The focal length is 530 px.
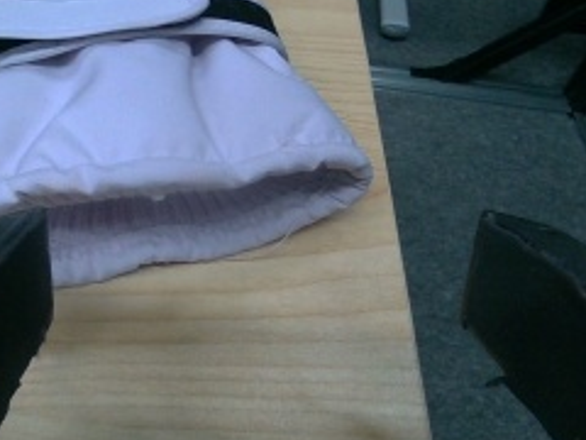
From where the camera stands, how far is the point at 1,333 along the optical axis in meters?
0.070

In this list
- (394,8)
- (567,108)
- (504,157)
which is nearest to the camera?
(504,157)

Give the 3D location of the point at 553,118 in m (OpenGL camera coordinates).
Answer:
(0.567, 0.226, -1.282)

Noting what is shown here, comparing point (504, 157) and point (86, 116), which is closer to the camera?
point (86, 116)

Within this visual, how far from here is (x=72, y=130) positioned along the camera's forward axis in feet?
0.375

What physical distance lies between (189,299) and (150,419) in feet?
0.103

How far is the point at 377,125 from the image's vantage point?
0.628 feet

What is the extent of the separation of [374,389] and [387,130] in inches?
42.76

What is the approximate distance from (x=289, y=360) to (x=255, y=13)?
102 millimetres

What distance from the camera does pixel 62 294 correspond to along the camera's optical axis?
126 mm

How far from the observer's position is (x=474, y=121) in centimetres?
123.5

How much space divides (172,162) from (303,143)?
0.113 ft

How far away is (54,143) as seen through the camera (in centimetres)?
11.2

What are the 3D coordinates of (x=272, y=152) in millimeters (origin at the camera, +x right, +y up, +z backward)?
(-5, 16, -128)

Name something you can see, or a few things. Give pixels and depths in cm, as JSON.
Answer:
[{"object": "strapped glove", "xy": [140, 130], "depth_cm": 11.8}]

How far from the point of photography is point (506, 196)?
1.099m

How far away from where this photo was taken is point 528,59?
4.645ft

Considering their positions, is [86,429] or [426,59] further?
[426,59]
